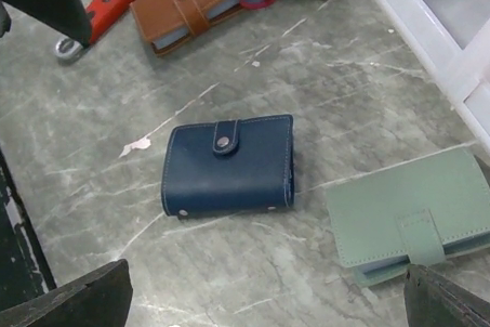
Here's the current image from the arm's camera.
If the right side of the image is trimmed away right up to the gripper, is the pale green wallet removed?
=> Yes
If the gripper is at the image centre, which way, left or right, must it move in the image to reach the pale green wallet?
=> Right
